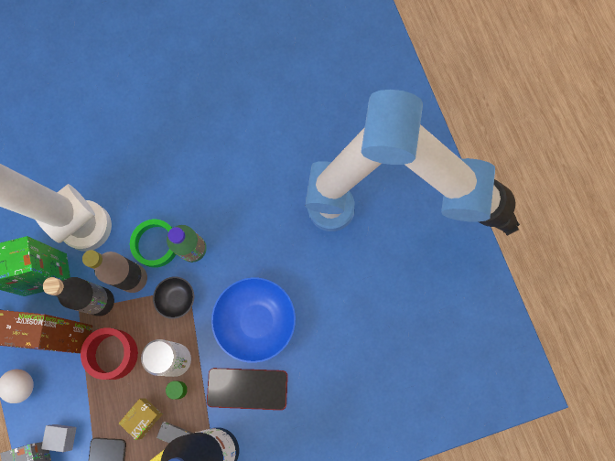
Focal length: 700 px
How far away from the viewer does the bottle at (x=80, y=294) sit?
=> It's 1.28 m away.
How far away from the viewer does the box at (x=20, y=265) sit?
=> It's 1.28 m away.
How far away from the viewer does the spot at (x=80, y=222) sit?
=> It's 1.34 m away.
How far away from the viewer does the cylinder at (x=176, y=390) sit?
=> It's 1.35 m away.
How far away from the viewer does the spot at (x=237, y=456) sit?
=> It's 1.33 m away.
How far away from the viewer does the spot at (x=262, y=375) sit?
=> It's 1.37 m away.
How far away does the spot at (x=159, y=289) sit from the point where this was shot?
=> Looks like 1.41 m.
